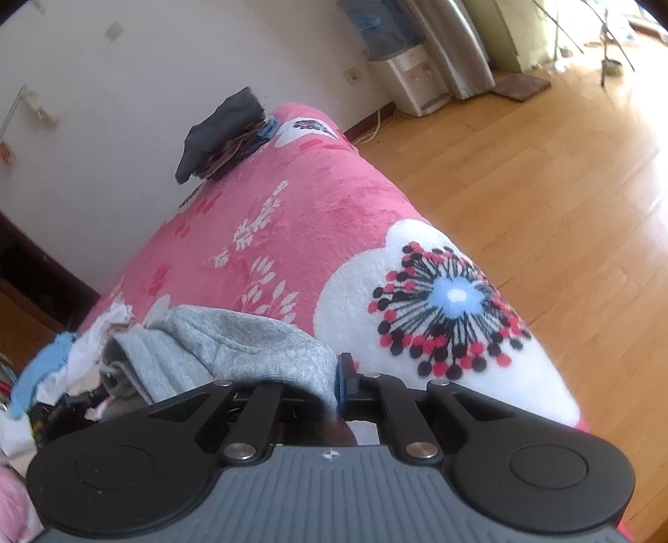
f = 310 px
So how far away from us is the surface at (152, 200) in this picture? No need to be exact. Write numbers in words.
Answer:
One hundred fifty-two centimetres.
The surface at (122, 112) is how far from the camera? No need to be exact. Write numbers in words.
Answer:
One hundred sixteen centimetres.
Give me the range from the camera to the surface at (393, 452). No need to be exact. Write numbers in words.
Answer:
Six centimetres.
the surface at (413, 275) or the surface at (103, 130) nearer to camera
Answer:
The surface at (413, 275).
